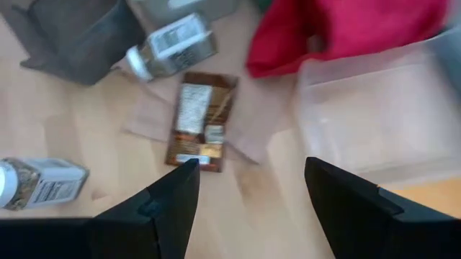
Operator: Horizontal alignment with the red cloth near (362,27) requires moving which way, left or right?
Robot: I'm going with right.
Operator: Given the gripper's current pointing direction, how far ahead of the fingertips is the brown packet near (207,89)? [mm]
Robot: Estimated 206 mm.
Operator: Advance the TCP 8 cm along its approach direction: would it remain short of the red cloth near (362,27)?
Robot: yes
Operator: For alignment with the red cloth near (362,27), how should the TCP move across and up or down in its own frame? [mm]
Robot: You'd move 109 mm to the right and 68 mm up.
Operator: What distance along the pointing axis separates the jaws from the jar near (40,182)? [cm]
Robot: I'd say 10.6 cm.
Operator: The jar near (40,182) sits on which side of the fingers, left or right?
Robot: Easy: left.
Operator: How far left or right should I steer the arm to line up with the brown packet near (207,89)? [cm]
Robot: 4.0 cm to the left.
